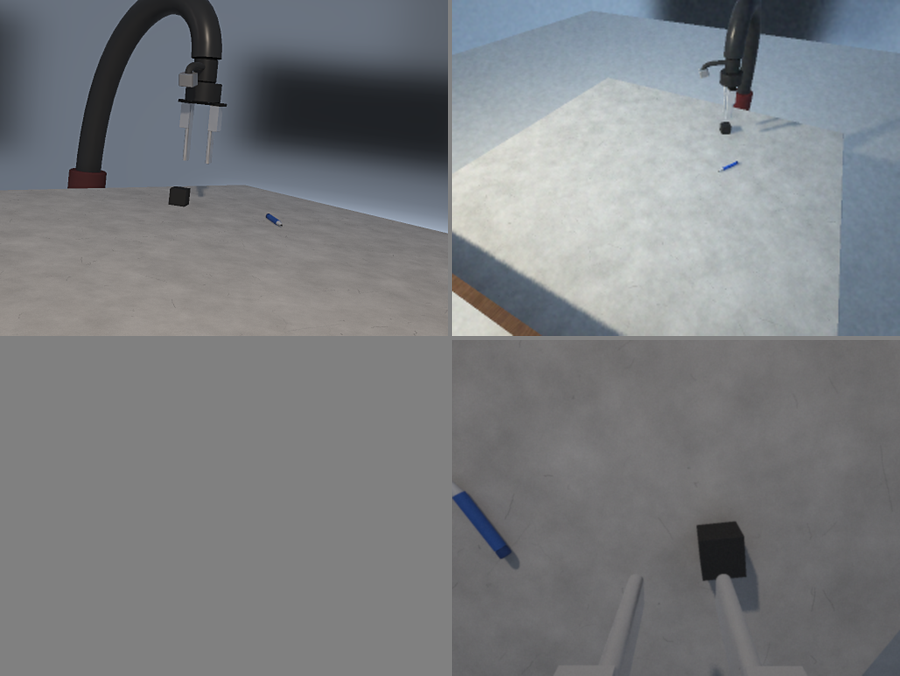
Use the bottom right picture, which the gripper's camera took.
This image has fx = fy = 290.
Is the pen higher or lower than the gripper's aim point in the wrist camera, and by what distance, in mm? A rough figure will do.

17 millimetres up

Hey, is the hand aimed at the block to within about 50 millimetres? Return a boolean.

true

Given the gripper's current pointing direction, how far ahead of the fingertips is the block, in mm? A rough figure will do.

60 millimetres

how far forward along the tool axis is the pen relative to the finger tips
Answer in mm. A rough figure will do.

85 millimetres

